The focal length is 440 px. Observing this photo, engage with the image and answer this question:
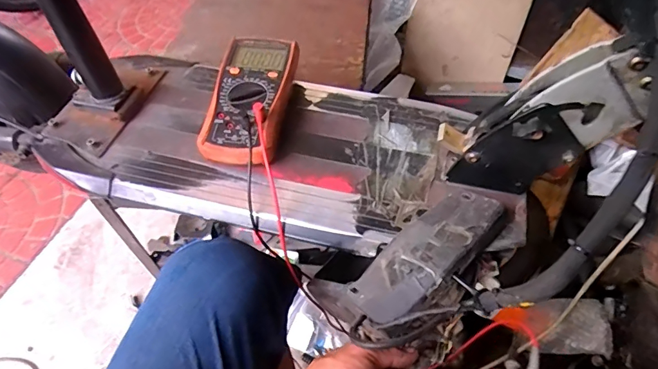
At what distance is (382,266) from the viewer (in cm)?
41.4

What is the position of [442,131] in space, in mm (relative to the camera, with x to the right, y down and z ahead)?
(116, -54, 446)

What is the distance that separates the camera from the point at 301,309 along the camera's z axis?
833 mm

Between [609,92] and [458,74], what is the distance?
0.70m

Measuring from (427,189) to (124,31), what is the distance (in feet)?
4.51

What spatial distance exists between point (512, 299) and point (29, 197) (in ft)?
3.74

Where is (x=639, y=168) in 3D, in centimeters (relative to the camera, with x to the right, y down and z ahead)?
(20.7, -1.1, 29.2)

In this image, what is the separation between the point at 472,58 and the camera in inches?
38.63

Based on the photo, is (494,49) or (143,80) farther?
(494,49)

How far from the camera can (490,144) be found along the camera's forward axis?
41.2 cm

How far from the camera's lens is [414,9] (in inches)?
36.40

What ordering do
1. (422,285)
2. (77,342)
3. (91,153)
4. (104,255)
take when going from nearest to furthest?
1. (422,285)
2. (91,153)
3. (77,342)
4. (104,255)

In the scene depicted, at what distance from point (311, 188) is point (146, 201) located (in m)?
0.18

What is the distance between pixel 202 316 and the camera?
389 mm

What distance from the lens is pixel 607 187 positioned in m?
0.81

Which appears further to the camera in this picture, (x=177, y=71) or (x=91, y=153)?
(x=177, y=71)

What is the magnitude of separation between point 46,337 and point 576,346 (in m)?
0.97

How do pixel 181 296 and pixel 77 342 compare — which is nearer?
pixel 181 296

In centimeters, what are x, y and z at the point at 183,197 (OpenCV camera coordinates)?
(-15.7, 1.4, 47.0)

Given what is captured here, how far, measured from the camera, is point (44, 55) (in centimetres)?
57.5

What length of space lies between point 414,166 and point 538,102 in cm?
15.3

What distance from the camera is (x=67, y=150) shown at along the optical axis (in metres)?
0.51

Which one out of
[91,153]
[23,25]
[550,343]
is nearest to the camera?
[91,153]
